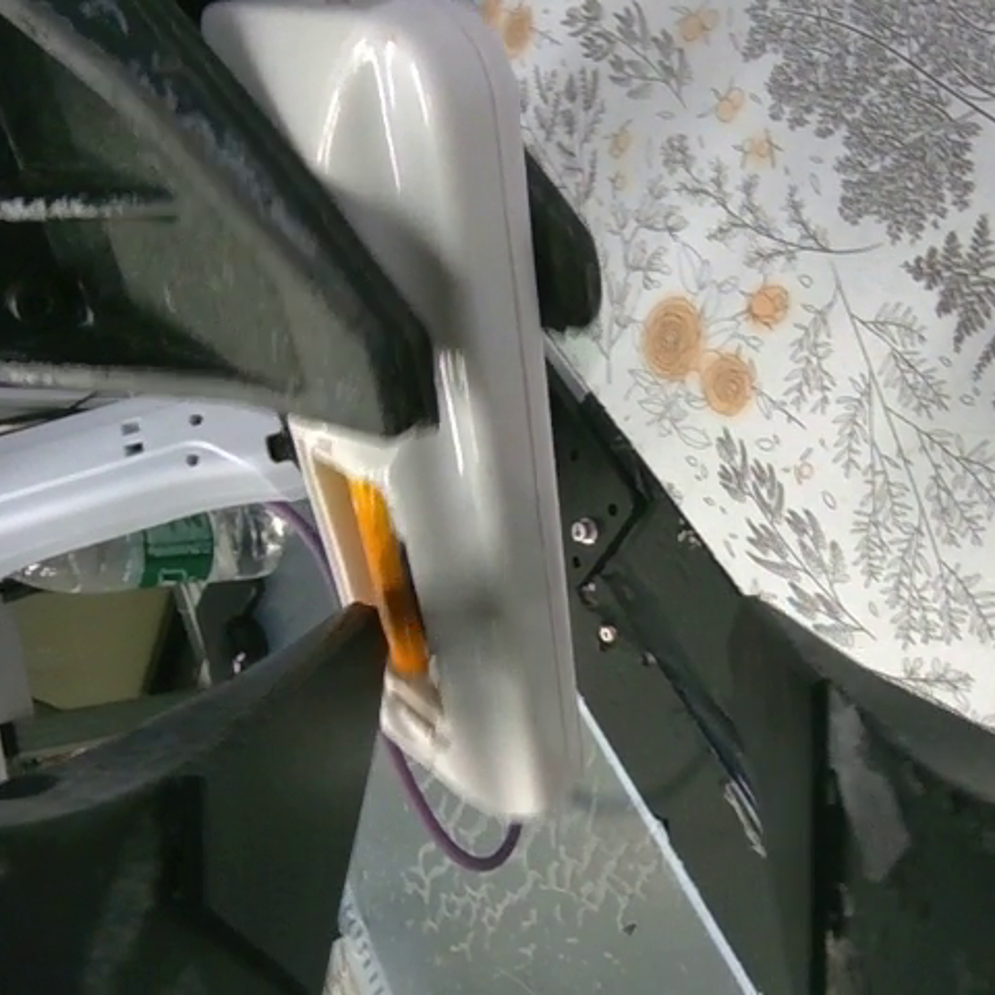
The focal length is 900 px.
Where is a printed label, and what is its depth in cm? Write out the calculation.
Position in the image: (177, 544)
Endpoints: (143, 553), (213, 547)
Size in the image = sqrt((213 - 143)^2 + (553 - 547)^2) = 70 px
True size ≈ 5.2 cm
Depth = focal length * true size / size in the image = 900 * 5.2 / 70 = 66.9 cm
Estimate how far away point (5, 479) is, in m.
0.389
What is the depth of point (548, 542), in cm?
12.7
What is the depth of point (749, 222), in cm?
39.3
